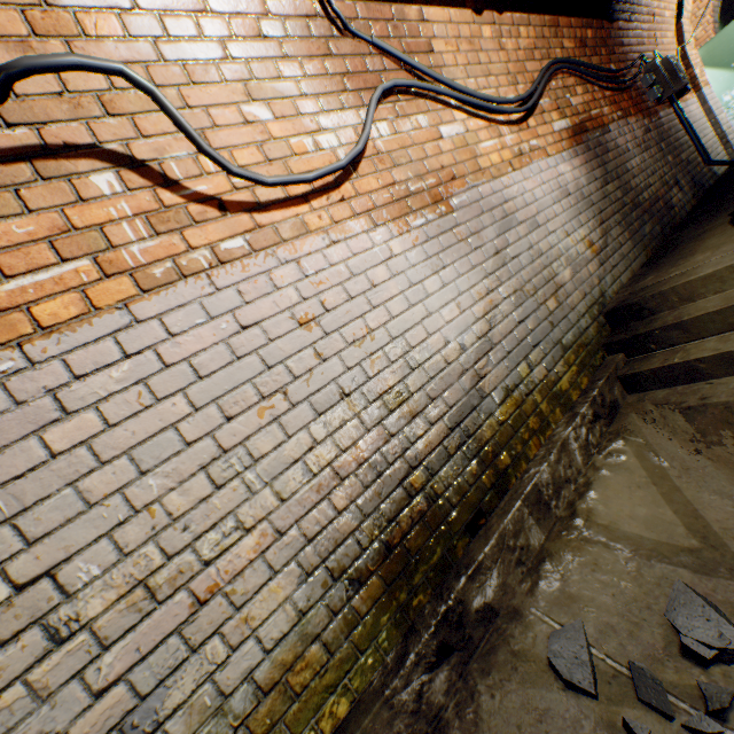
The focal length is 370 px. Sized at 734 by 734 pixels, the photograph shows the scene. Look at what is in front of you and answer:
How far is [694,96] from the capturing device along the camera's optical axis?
6273 millimetres

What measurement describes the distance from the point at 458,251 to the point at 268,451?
1.63m

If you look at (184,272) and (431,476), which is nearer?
(184,272)

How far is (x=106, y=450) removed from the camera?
1.17 meters

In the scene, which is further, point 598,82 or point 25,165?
point 598,82

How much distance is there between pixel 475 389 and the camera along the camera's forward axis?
2.04 m

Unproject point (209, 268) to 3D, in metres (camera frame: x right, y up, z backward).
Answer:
(-0.63, 0.39, -1.47)

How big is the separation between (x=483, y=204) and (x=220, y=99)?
66.4 inches

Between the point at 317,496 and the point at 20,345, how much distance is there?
110 centimetres

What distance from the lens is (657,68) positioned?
492cm

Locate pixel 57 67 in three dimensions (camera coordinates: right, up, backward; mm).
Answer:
(-931, 903, -1105)

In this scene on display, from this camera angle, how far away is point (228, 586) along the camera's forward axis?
48.9 inches

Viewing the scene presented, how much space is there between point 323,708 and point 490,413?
1467 mm

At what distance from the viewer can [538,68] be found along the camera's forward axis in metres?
3.35

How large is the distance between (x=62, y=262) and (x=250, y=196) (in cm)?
76

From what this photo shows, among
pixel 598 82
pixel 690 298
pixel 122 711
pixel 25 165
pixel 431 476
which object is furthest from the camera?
pixel 598 82

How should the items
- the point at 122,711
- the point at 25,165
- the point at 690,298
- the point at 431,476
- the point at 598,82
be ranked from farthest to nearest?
the point at 598,82 > the point at 690,298 > the point at 431,476 > the point at 25,165 > the point at 122,711

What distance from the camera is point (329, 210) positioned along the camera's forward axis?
1.84 m

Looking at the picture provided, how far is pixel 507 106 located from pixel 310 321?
269cm

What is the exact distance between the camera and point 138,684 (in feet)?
3.52

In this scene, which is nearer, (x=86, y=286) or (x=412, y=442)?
(x=86, y=286)

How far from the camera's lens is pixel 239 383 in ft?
4.67

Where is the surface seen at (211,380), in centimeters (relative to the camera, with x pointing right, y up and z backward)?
(-58, -5, -138)
